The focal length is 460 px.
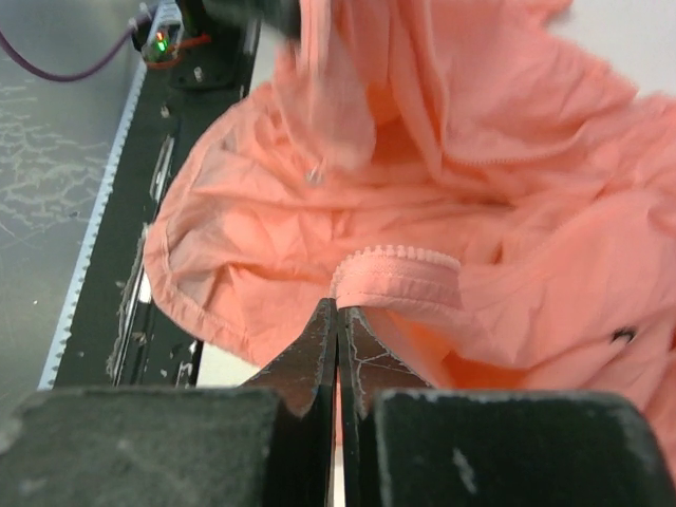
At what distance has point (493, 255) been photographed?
1.053 feet

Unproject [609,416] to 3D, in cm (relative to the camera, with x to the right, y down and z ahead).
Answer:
(2.0, 1.2, 3.3)

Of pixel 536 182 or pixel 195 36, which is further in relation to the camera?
pixel 195 36

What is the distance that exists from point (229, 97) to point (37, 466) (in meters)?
0.47

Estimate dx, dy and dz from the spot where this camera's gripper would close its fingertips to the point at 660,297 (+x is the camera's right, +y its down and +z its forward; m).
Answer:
(0.174, 0.006, 0.093)

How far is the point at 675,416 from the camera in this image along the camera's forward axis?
0.25m

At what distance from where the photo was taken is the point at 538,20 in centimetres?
42.6

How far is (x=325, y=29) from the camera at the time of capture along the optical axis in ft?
0.45

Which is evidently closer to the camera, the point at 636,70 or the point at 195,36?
the point at 636,70

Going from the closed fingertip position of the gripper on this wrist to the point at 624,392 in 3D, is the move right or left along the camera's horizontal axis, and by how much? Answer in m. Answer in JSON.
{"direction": "right", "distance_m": 0.162}

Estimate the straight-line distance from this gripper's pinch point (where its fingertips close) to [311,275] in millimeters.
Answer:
205

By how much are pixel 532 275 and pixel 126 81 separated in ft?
1.49

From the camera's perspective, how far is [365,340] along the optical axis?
10.4 cm

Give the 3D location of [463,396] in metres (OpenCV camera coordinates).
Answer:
(0.009, 0.011, 0.034)

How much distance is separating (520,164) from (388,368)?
29.0 cm

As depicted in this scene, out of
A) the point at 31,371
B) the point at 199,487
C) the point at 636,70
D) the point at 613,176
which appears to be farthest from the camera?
the point at 636,70

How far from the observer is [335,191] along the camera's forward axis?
1.212ft

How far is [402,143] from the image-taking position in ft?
1.13

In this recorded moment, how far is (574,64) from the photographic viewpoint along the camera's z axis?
0.34 m

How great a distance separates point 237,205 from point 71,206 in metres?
0.17

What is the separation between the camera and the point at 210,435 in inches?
1.26

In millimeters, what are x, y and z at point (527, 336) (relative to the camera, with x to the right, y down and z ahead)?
(107, 47, 256)

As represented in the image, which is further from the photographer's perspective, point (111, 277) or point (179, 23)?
point (179, 23)

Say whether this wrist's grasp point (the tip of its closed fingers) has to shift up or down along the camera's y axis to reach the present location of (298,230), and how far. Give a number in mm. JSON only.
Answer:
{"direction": "up", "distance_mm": 36}

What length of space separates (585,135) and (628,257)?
0.15 meters

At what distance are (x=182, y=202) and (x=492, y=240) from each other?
25.8 cm

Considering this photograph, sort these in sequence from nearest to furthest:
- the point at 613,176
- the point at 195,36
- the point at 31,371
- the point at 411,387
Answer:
1. the point at 411,387
2. the point at 613,176
3. the point at 31,371
4. the point at 195,36
